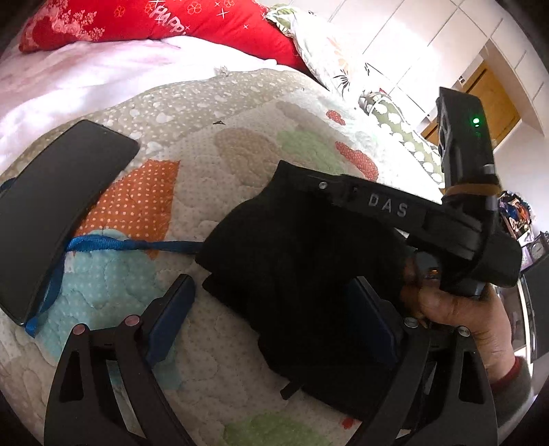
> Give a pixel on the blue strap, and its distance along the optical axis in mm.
(x=113, y=245), 93 mm
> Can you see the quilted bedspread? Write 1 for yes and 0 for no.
1
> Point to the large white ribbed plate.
I can't answer that: there isn't a large white ribbed plate in the photo.
